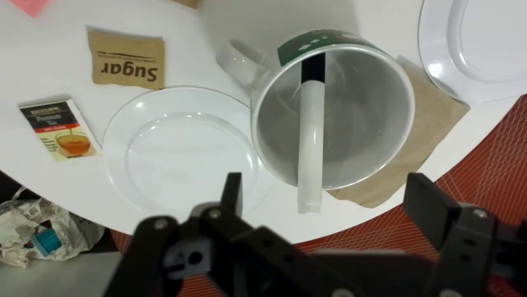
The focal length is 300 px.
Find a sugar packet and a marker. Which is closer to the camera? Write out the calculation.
Sugar packet: pixel (127, 60), depth ≈ 25.8 cm
Marker: pixel (311, 136), depth ≈ 21.7 cm
Depths: 21.7 < 25.8
Answer: marker
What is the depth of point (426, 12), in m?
0.261
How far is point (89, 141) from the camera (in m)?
0.298
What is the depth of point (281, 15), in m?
0.252
